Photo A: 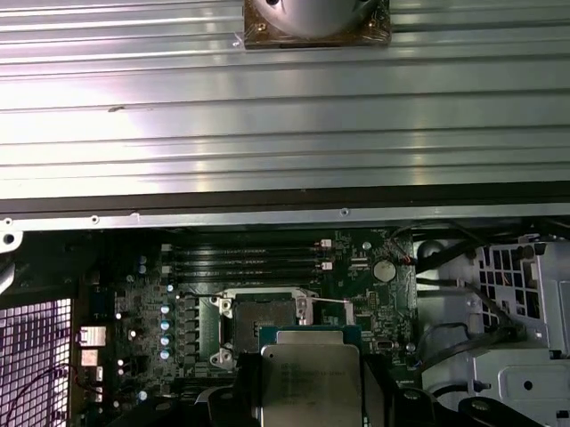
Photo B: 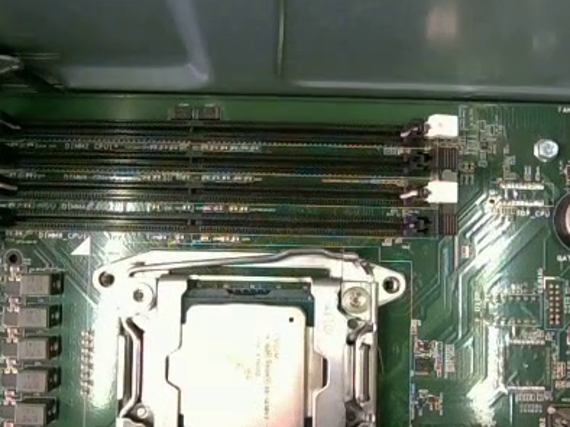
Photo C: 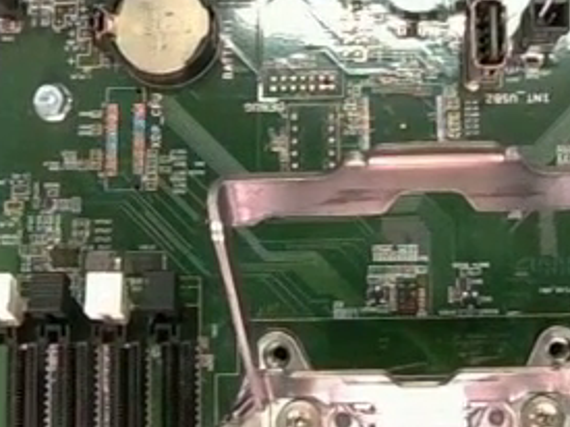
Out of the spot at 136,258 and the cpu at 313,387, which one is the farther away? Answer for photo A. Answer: the spot at 136,258
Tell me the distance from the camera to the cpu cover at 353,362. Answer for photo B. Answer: roughly 182mm
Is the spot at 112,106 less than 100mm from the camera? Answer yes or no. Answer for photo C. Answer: no
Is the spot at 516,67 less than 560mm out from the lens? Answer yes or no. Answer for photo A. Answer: yes
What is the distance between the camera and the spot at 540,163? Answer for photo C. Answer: roughly 163mm
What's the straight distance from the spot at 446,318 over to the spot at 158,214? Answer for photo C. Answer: roughly 62mm
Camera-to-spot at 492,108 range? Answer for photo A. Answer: roughly 372mm
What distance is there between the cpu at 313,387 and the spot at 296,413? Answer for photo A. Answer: roughly 12mm
